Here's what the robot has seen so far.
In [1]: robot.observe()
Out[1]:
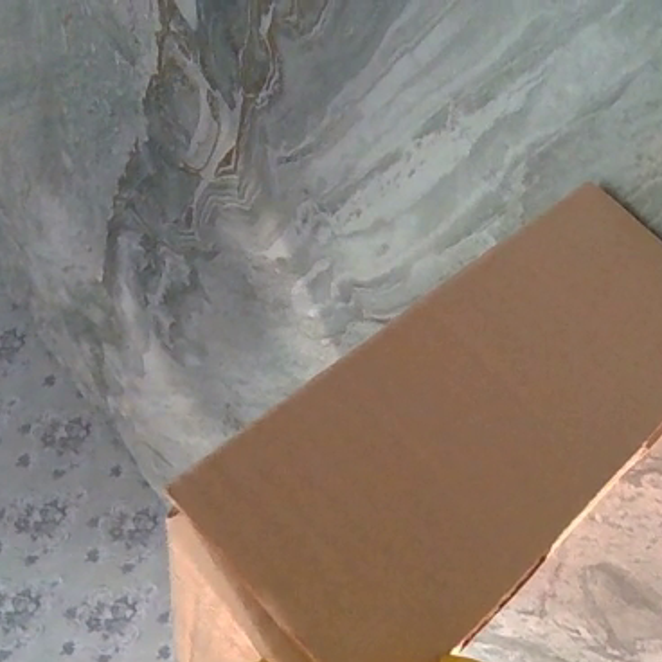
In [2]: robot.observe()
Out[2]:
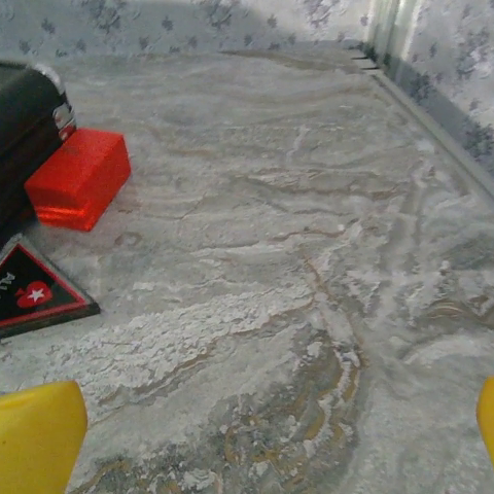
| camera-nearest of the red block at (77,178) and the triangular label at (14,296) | the triangular label |
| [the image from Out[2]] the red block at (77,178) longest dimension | 7 cm |
